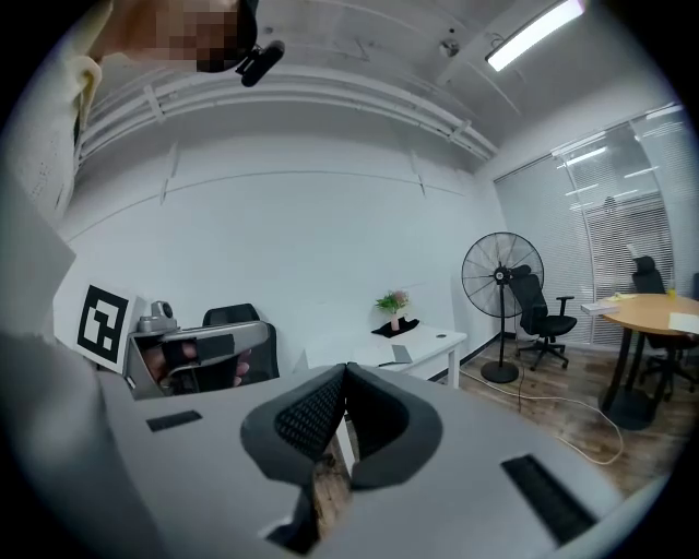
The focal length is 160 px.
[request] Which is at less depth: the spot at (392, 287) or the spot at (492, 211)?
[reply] spot at (392, 287)
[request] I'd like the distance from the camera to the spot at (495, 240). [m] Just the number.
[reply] 1.17
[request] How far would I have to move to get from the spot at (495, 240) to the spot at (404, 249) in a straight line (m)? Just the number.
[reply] 0.85
